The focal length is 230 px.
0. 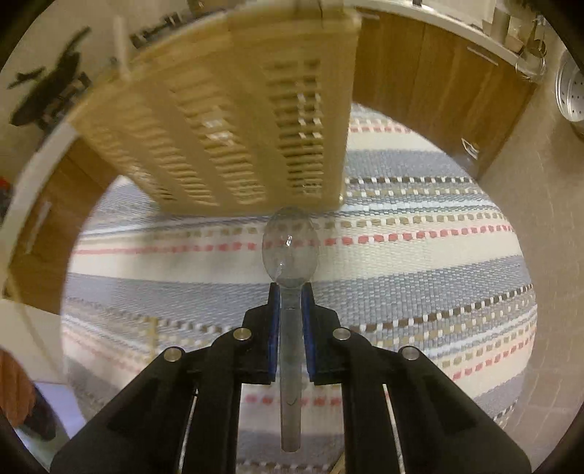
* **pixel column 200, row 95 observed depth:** 81 millimeters
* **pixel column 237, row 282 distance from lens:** 177 millimeters
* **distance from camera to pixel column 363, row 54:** 712 millimeters
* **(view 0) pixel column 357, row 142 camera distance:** 213 millimeters
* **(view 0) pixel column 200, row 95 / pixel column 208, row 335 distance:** 168 millimeters
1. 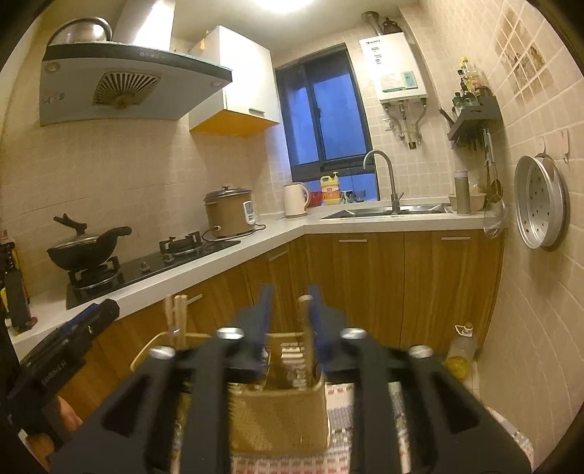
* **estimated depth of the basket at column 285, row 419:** 141 millimeters
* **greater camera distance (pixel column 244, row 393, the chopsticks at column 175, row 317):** the chopsticks at column 175, row 317
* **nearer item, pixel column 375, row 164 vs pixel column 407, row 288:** pixel column 407, row 288
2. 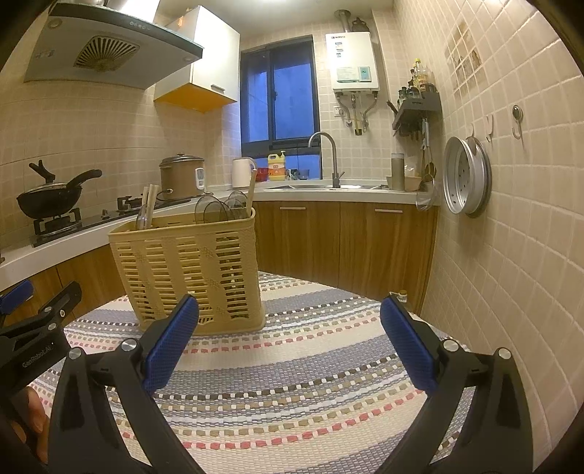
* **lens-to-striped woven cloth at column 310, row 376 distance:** 198 millimeters
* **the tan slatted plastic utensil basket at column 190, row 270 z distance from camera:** 228 millimeters
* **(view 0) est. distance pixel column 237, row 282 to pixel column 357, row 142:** 180 millimeters
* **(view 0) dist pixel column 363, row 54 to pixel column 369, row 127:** 878 millimeters
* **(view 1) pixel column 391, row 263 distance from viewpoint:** 986 millimeters
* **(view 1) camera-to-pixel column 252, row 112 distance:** 1207 millimeters
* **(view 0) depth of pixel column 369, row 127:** 219 millimeters
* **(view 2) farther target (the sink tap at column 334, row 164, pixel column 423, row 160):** the sink tap at column 334, row 164
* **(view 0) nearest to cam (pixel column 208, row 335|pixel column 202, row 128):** pixel column 202, row 128
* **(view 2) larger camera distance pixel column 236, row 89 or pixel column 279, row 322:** pixel column 236, row 89
